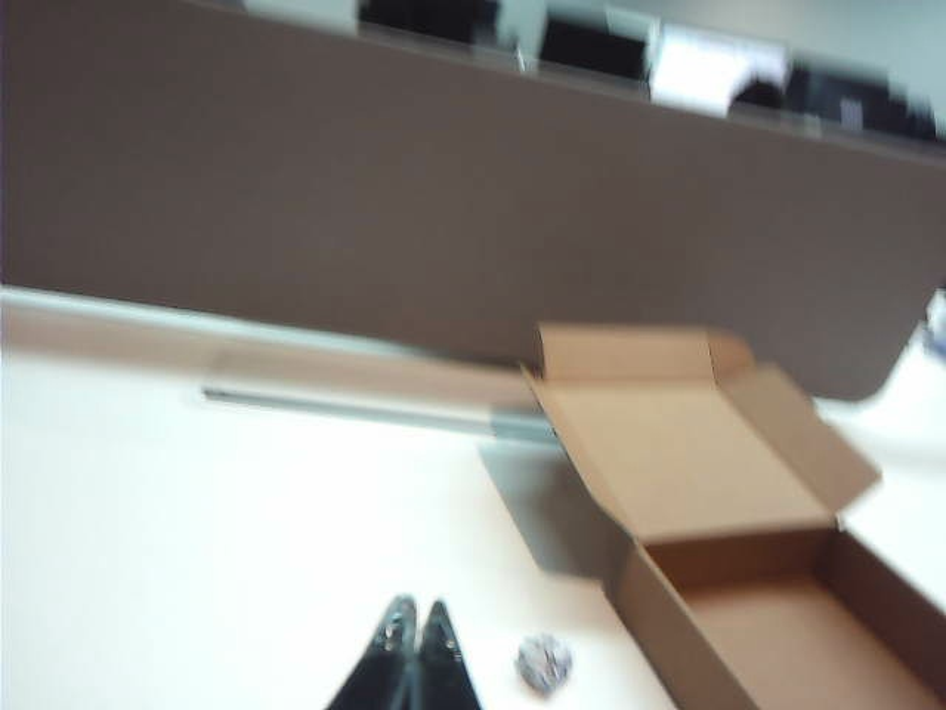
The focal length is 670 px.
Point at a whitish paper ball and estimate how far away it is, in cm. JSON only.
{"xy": [543, 661], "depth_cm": 42.5}
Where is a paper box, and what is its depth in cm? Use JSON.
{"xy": [750, 599], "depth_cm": 53.2}
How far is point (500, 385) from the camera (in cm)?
77.5
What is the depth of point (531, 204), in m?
0.701
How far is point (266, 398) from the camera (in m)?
0.658
